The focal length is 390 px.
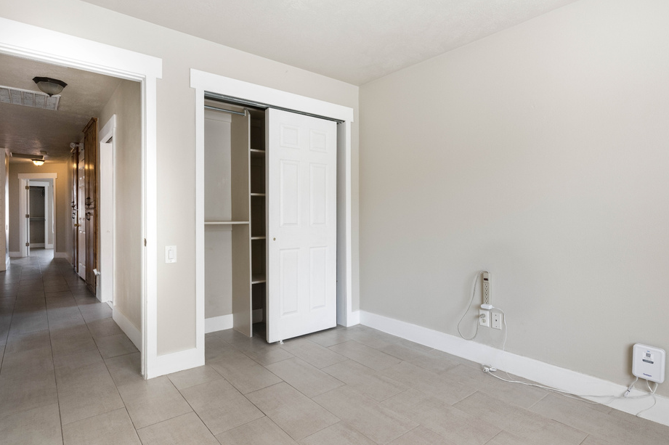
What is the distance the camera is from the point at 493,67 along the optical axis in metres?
3.02

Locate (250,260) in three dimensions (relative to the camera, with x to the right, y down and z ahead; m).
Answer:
(-0.80, 0.37, 3.75)

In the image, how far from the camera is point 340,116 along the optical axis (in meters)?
4.07

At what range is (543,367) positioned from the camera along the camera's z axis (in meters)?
2.77

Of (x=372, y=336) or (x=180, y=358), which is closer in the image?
(x=180, y=358)

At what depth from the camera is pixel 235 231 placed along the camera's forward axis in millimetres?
4086

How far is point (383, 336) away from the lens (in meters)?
3.85

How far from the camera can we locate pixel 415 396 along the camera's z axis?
102 inches

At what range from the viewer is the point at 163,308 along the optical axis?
2.93 metres

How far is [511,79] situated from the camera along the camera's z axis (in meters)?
2.91

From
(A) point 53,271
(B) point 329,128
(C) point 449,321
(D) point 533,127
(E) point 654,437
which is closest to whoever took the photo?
(E) point 654,437

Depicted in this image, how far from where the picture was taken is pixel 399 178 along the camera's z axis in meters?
3.79

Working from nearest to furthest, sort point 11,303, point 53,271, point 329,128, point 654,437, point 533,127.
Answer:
point 654,437 → point 533,127 → point 329,128 → point 11,303 → point 53,271

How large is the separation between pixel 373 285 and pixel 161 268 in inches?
83.3

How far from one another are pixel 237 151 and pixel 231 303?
1.60m

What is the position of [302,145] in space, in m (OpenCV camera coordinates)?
(-0.31, -0.75, 3.79)

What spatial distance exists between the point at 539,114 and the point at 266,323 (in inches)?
111

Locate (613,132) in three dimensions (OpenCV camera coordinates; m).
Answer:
(1.75, -0.57, 2.44)

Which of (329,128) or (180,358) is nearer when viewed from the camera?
(180,358)

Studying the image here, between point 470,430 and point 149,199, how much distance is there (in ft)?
8.44

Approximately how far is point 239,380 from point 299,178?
1.86 metres

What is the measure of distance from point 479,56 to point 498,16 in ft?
1.29
